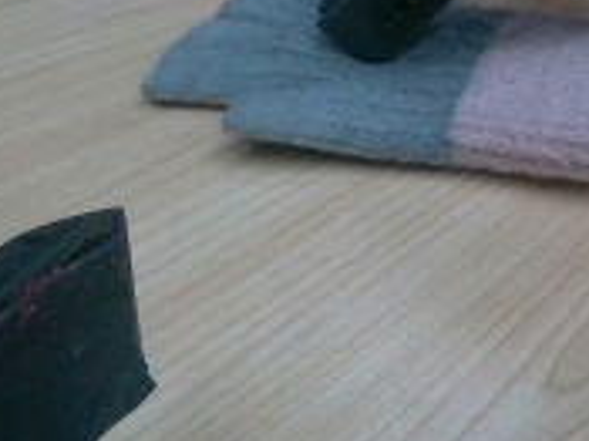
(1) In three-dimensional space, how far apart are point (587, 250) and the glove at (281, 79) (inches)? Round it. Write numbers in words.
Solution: Four inches.
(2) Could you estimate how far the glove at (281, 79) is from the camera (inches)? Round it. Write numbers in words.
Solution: Nine inches.
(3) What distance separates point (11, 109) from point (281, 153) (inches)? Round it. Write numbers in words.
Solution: Four inches.
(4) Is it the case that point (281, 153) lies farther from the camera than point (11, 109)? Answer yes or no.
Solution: No.
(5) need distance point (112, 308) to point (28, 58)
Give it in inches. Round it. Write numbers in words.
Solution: Eight inches.
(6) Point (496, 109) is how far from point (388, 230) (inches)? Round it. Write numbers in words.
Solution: Two inches.
